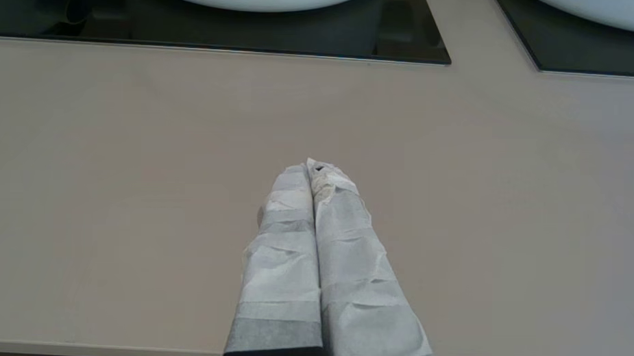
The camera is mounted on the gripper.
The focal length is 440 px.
(1) distance camera the surface at (370, 150)
Measure in m.
Solution: 0.332 m.
(2) distance camera the surface at (578, 166)
Measure in m.
Solution: 0.348 m.
(3) distance camera the surface at (198, 74)
Measure in m.
Solution: 0.366 m.
(4) distance camera the surface at (271, 77)
Measure in m.
Solution: 0.374 m.
